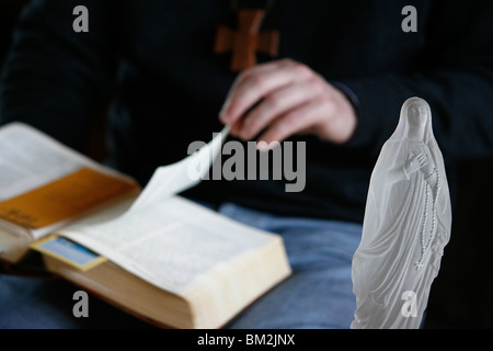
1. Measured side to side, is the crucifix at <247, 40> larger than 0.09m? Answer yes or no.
No.
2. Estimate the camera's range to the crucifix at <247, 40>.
The range from the camera to the crucifix at <247, 40> is 0.963m.
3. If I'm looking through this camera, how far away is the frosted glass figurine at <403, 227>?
The frosted glass figurine at <403, 227> sits 0.555m from the camera.
